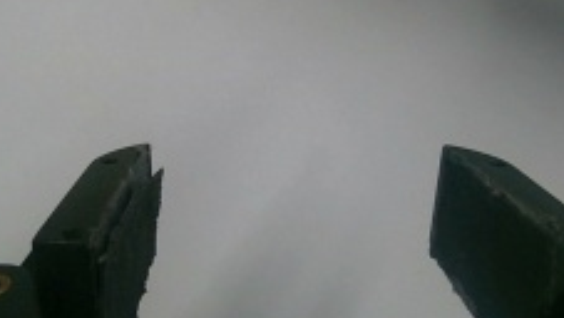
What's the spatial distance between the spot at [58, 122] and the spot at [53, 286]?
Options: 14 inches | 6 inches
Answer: 6 inches
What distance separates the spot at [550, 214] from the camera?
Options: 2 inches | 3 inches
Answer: 3 inches
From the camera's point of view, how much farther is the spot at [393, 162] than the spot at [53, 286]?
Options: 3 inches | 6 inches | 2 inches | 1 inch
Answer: 6 inches
